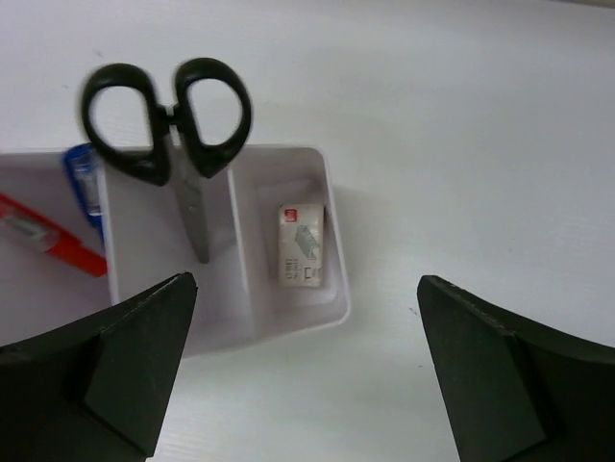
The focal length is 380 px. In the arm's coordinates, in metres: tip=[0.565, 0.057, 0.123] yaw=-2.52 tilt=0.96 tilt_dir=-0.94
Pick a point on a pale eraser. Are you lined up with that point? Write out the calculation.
Pale eraser: at (300, 269)
Where the gripper would land, going straight down: (307, 278)
Offset right in the picture ≈ -0.005 m
Offset up in the picture ≈ 0.005 m
Picture right, in the arm's axes = (cos(yaw), sin(yaw)) = (cos(-2.52), sin(-2.52)) = (-0.813, -0.582)
Picture up, in the arm's axes = (-sin(yaw), cos(yaw)) = (0.582, -0.813)
Move = offset right × picture right + offset up × picture up = -0.005 × (-0.813, -0.582) + 0.005 × (0.582, -0.813) = (0.007, -0.001) m
New position = tip + move = (0.565, 0.057) + (0.007, -0.001) = (0.572, 0.056) m
Length of the move = √(0.007² + (-0.001)²) = 0.007 m
Lined up (within 0.02 m)? 0.007 < 0.02, so yes
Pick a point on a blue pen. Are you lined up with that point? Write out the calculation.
Blue pen: at (80, 163)
Where the gripper would land, going straight down: (307, 278)
Offset right in the picture ≈ -0.090 m
Offset up in the picture ≈ 0.047 m
Picture right, in the arm's axes = (cos(yaw), sin(yaw)) = (cos(-2.52), sin(-2.52)) = (-0.813, -0.582)
Picture up, in the arm's axes = (-sin(yaw), cos(yaw)) = (0.582, -0.813)
Move = offset right × picture right + offset up × picture up = -0.090 × (-0.813, -0.582) + 0.047 × (0.582, -0.813) = (0.101, 0.014) m
New position = tip + move = (0.565, 0.057) + (0.101, 0.014) = (0.666, 0.071) m
Length of the move = √(0.101² + 0.014²) = 0.102 m
Lined up (within 0.02 m)? 0.102 ≥ 0.02, so no
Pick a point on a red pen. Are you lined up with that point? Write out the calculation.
Red pen: at (24, 225)
Where the gripper would land, going straight down: (307, 278)
Offset right in the picture ≈ -0.118 m
Offset up in the picture ≈ 0.023 m
Picture right, in the arm's axes = (cos(yaw), sin(yaw)) = (cos(-2.52), sin(-2.52)) = (-0.813, -0.582)
Picture up, in the arm's axes = (-sin(yaw), cos(yaw)) = (0.582, -0.813)
Move = offset right × picture right + offset up × picture up = -0.118 × (-0.813, -0.582) + 0.023 × (0.582, -0.813) = (0.109, 0.050) m
New position = tip + move = (0.565, 0.057) + (0.109, 0.050) = (0.674, 0.107) m
Length of the move = √(0.109² + 0.050²) = 0.120 m
Lined up (within 0.02 m)? 0.120 ≥ 0.02, so no
